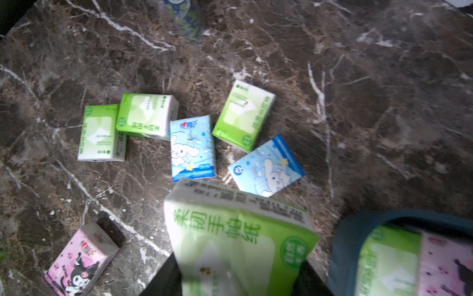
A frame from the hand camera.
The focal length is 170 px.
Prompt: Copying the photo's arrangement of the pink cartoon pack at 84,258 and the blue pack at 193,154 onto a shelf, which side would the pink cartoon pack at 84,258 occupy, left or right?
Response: Left.

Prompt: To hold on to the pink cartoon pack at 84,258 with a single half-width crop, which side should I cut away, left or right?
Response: Right.

